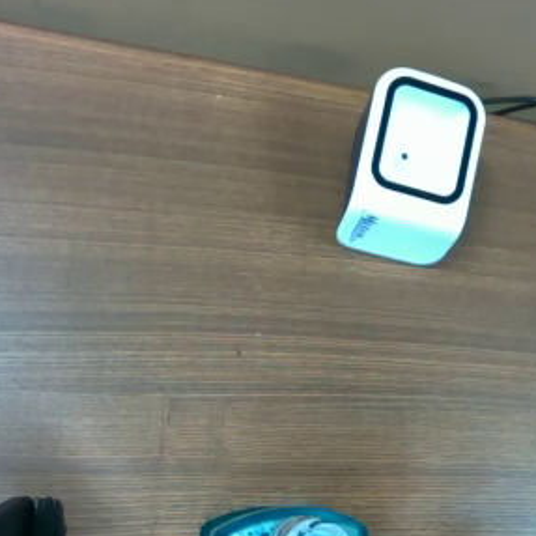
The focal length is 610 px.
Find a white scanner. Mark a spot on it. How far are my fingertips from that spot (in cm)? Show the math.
Where the fingertips would meet: at (345, 529), depth ≈ 9.5 cm
White scanner: at (419, 137), depth ≈ 44.6 cm
Forward = object depth - fingertip depth = 44.6 - 9.5 = 35.1 cm
Right of the fingertips ≈ 5.1 cm
Down from the fingertips ≈ -16.5 cm
Straight-line distance = √(forward² + right² + down²) = √(35.1² + 5.1² + (-16.5)²) = 39.1 cm
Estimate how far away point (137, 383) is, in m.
0.41
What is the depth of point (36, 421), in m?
0.39
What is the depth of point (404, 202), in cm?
44.1
